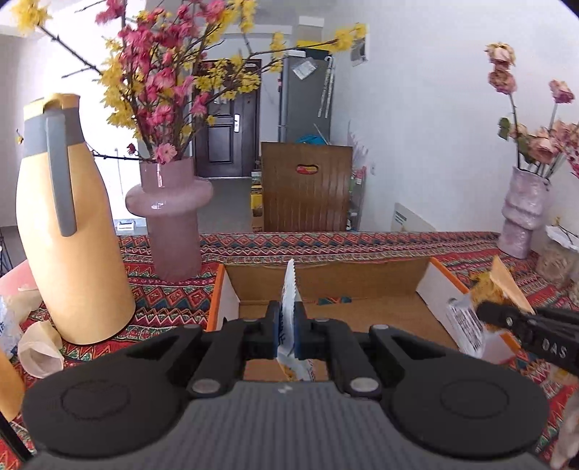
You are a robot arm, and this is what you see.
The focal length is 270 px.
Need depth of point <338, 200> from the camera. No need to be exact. around 46 in
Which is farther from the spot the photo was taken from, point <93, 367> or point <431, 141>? point <431, 141>
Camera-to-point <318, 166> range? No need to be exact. around 44 in
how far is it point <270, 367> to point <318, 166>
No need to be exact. around 38 in
